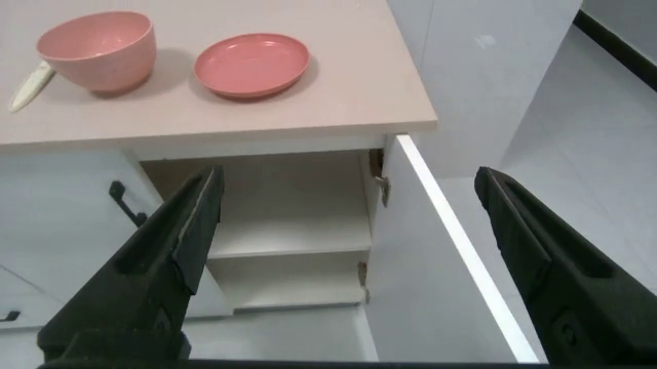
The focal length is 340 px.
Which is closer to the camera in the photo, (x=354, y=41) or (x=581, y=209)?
(x=354, y=41)

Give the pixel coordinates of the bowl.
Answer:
[98,48]

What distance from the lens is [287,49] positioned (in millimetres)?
541

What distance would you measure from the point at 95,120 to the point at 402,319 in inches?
22.30

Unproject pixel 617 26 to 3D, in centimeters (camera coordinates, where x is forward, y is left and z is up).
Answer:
(185.7, -163.1, 87.7)

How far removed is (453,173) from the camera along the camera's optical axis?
1.44 m

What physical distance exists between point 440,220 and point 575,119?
1.67 metres

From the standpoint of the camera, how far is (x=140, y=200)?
0.54 metres

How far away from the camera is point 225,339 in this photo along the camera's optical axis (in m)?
0.98

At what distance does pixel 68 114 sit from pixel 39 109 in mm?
48

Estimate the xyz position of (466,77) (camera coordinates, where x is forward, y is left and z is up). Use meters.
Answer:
(1.071, -0.450, 0.339)

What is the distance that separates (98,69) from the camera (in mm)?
418

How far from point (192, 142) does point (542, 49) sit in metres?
1.08

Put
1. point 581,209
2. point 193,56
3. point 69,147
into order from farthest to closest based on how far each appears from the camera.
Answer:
point 581,209
point 193,56
point 69,147

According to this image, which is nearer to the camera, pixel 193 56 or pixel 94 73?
pixel 94 73

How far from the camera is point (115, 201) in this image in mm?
501

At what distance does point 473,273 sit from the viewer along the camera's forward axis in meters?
0.32

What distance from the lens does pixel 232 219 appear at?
0.78 meters
